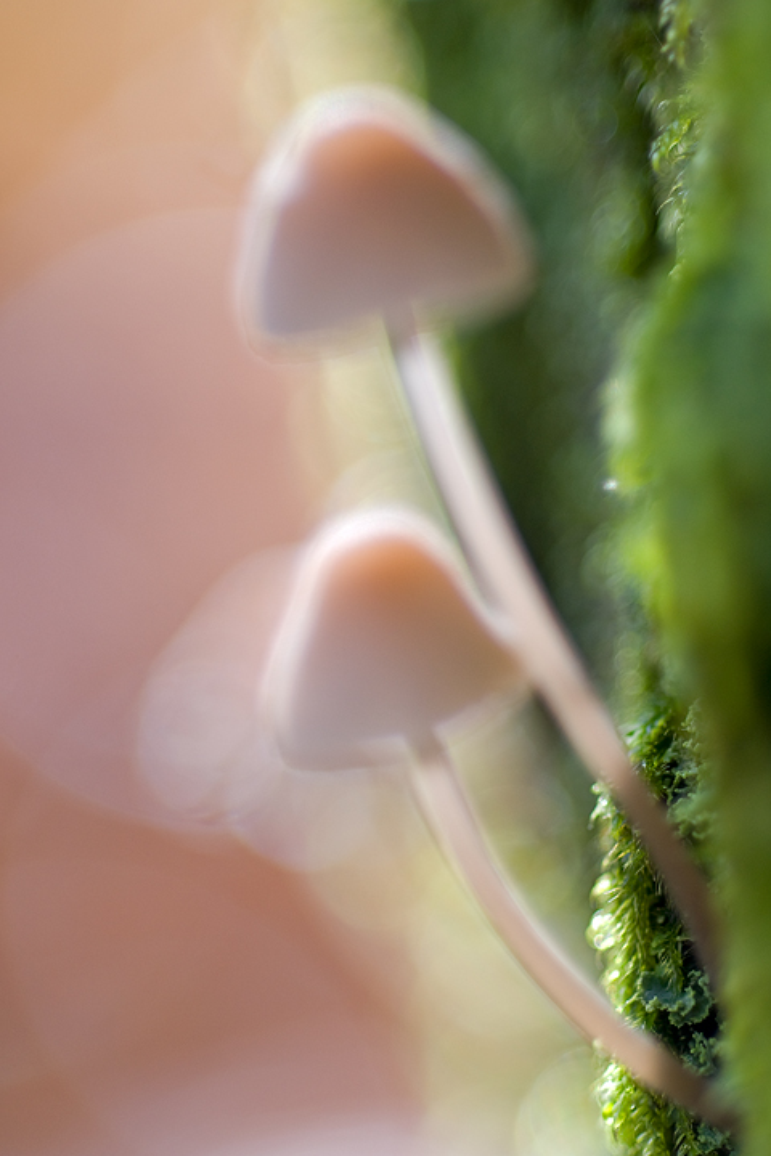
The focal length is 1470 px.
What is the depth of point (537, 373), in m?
0.06
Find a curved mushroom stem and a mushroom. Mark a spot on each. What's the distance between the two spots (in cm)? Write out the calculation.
Curved mushroom stem: at (538, 618), depth ≈ 5.0 cm
Mushroom: at (408, 262), depth ≈ 5.6 cm
Gap in the image plane ≈ 1.4 cm
Depth gap = 5.6 − 5.0 = 0.6 cm
Distance = √(gap in the image plane² + depth gap²) = √(1.4² + 0.6²) = 1.5 cm
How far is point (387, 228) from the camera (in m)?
0.06
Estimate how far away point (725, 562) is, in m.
0.03
